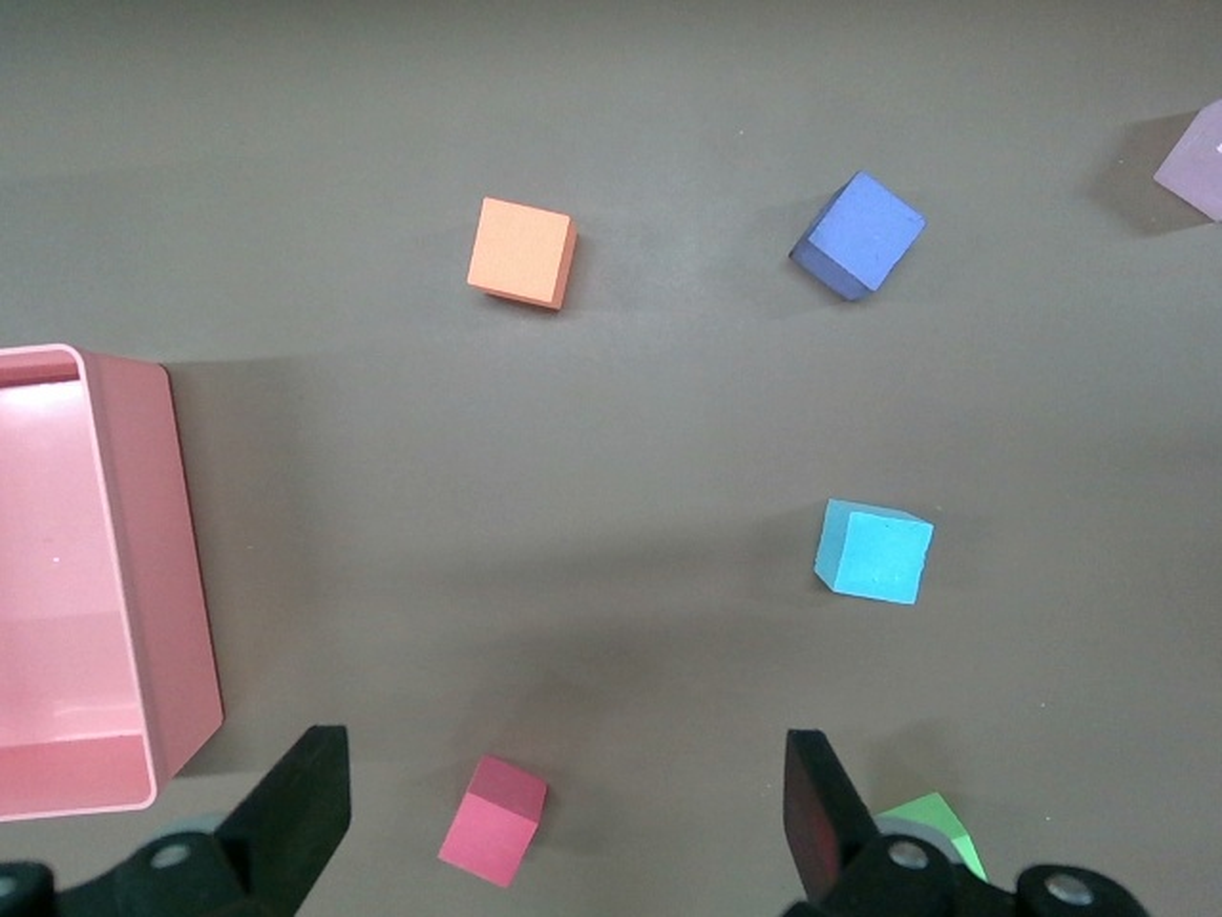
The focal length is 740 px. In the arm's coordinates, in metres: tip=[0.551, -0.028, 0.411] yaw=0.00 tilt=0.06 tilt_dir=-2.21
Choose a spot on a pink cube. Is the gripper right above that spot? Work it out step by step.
Pink cube: pixel (499, 816)
Spot straight below the gripper: (622, 474)
Gap right in the picture ≈ -0.094 m
Gap up in the picture ≈ -0.243 m
Picture right, in the arm's axes = (cos(yaw), sin(yaw)) = (cos(0.00), sin(0.00)) = (1.000, 0.000)
Picture up, in the arm's axes = (-sin(yaw), cos(yaw)) = (0.000, 1.000)
Move = gap right * picture right + gap up * picture up = -0.094 * (1.000, 0.000) + (-0.243) * (0.000, 1.000) = (-0.094, -0.243) m
Goal = tip + move = (0.551, -0.028) + (-0.094, -0.243) = (0.457, -0.271) m
Distance to move = sqrt((-0.094)^2 + (-0.243)^2) = 0.261 m
Lined up (within 0.02 m)? 0.261 >= 0.02, so no
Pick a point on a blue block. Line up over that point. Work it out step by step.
Blue block: pixel (860, 237)
Spot straight below the gripper: (622, 474)
Gap right in the picture ≈ 0.165 m
Gap up in the picture ≈ 0.165 m
Picture right, in the arm's axes = (cos(yaw), sin(yaw)) = (cos(0.00), sin(0.00)) = (1.000, 0.000)
Picture up, in the arm's axes = (-sin(yaw), cos(yaw)) = (0.000, 1.000)
Move = gap right * picture right + gap up * picture up = 0.165 * (1.000, 0.000) + 0.165 * (0.000, 1.000) = (0.165, 0.165) m
Goal = tip + move = (0.551, -0.028) + (0.165, 0.165) = (0.716, 0.137) m
Distance to move = sqrt(0.165^2 + 0.165^2) = 0.233 m
Lined up before moving (within 0.02 m)? 0.233 >= 0.02, so no
